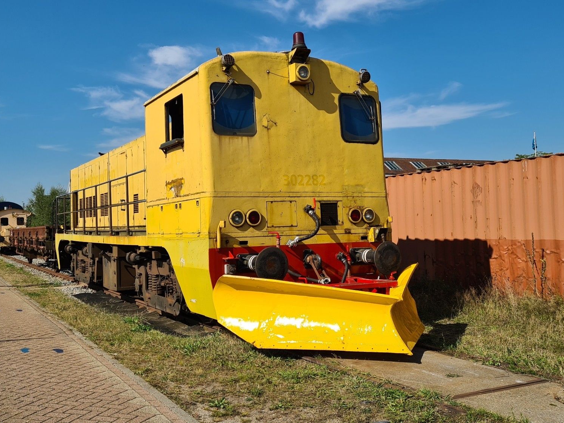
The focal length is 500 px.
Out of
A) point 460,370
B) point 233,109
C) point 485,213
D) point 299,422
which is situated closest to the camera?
point 299,422

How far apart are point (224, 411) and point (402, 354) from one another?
247 centimetres

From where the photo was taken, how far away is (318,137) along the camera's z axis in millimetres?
6738

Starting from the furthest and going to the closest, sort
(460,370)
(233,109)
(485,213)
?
(485,213)
(233,109)
(460,370)

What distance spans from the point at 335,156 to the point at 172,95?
2.40 meters

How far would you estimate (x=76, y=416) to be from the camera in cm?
397

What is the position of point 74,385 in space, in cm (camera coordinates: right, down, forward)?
(-196, 165, 474)

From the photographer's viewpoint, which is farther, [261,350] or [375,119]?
[375,119]

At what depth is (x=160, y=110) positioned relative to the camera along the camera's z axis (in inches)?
286

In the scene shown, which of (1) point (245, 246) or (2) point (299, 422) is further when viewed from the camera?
(1) point (245, 246)

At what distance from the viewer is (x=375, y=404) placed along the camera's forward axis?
4.20 m

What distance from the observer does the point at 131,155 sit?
9.75 metres

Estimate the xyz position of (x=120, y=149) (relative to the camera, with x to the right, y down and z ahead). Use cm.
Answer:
(-337, -128, 1047)

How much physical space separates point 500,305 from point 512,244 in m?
1.46

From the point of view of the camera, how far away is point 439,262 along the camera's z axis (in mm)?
10421

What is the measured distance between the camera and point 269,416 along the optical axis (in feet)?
13.3

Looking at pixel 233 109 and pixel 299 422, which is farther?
pixel 233 109

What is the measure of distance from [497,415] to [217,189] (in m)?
3.71

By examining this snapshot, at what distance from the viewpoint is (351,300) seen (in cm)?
540

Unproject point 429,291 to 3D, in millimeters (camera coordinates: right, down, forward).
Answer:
(2859, 1560, 9838)

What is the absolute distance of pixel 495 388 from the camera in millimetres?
4645

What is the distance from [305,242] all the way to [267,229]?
21.2 inches

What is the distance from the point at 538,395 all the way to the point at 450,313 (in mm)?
3730
